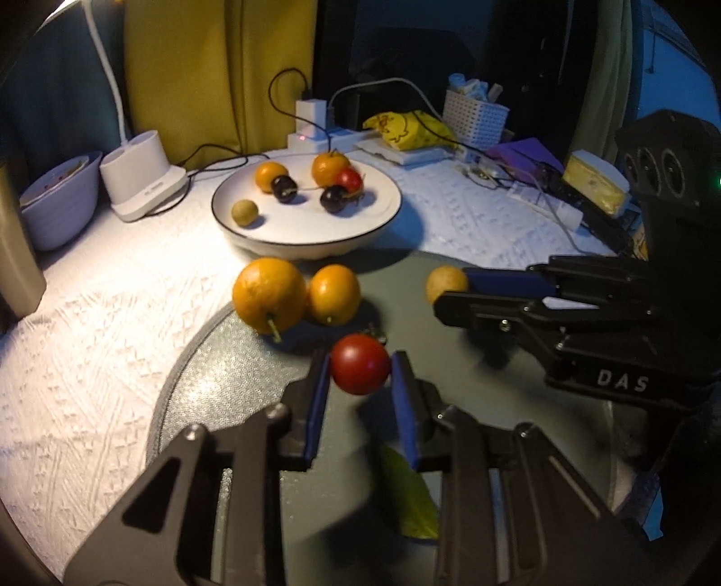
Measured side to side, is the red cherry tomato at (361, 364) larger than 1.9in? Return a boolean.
False
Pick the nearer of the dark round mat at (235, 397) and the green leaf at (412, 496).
The green leaf.
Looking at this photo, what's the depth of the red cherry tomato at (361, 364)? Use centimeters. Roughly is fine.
11cm.
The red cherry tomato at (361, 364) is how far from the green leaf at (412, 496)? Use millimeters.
73mm.
